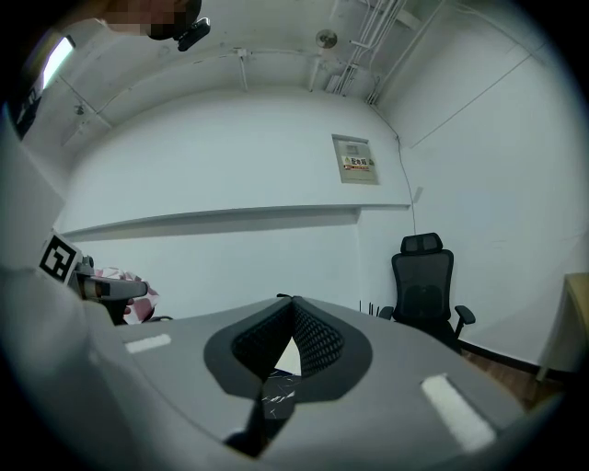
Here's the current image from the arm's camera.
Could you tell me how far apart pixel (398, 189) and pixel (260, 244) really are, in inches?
58.2 in.

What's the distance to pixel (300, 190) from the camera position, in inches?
41.5 in.

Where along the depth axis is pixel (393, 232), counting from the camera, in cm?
121.4 cm.

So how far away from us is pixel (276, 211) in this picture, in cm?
115.4 cm.

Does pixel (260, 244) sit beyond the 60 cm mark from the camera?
Yes.

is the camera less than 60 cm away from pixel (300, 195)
No.

